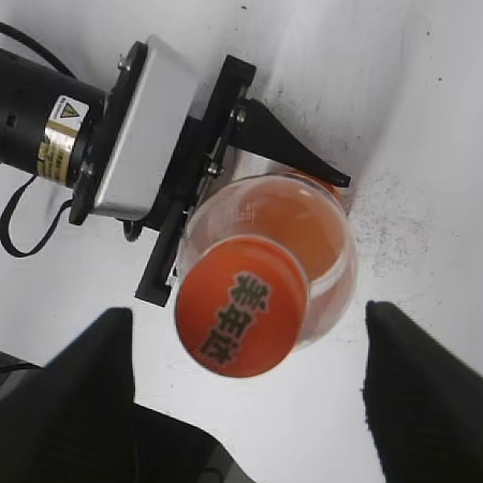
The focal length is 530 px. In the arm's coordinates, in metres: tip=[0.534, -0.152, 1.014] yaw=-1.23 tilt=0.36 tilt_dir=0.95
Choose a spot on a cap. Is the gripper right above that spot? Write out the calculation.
Cap: at (239, 305)
Going straight down, the gripper lands at: (249, 346)
Error right in the image ≈ -0.001 m
Error up in the image ≈ 0.011 m
Image right, in the arm's axes = (cos(yaw), sin(yaw)) = (cos(-1.23), sin(-1.23)) = (0.334, -0.942)
Image up, in the arm's axes = (-sin(yaw), cos(yaw)) = (0.942, 0.334)
Move = error right × image right + error up × image up = -0.001 × (0.334, -0.942) + 0.011 × (0.942, 0.334) = (0.010, 0.005) m
Target = tip + move = (0.534, -0.152) + (0.010, 0.005) = (0.544, -0.147) m
Length of the move = √(0.010² + 0.005²) = 0.011 m
Lined up (within 0.02 m)? 0.011 < 0.02, so yes
